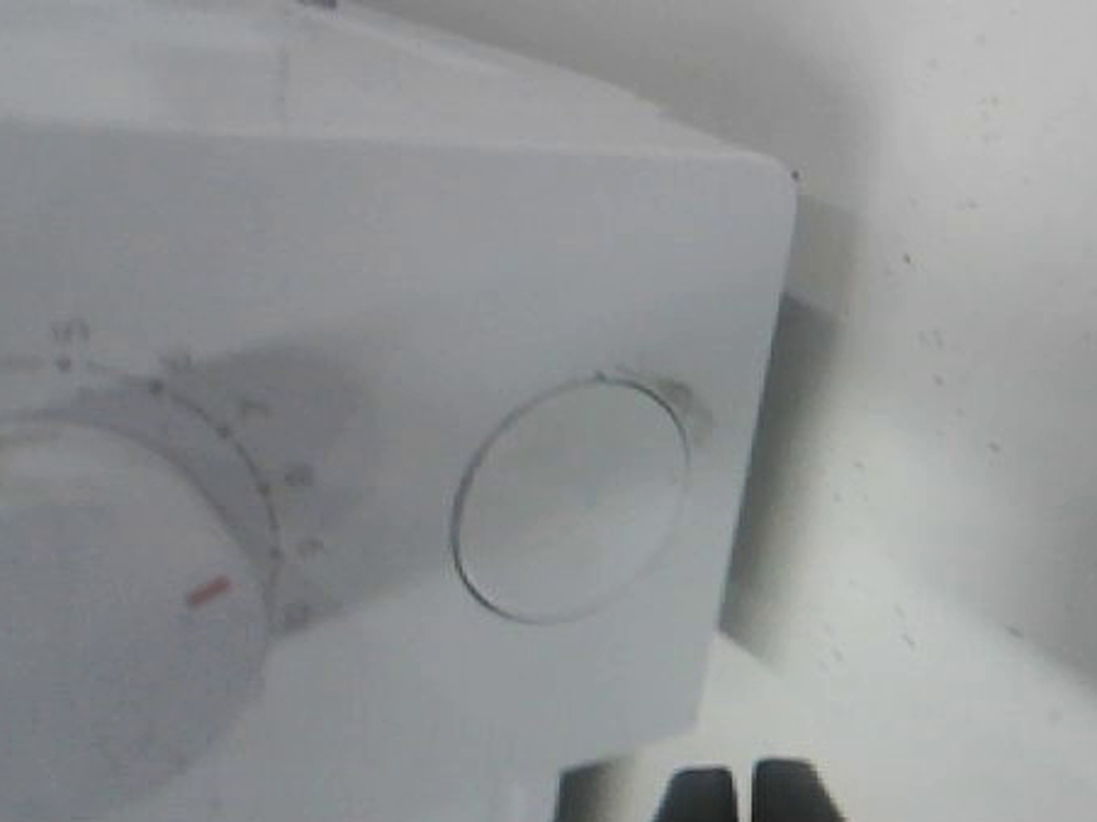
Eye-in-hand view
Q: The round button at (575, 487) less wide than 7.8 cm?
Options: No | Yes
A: Yes
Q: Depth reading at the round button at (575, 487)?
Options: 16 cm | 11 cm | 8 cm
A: 16 cm
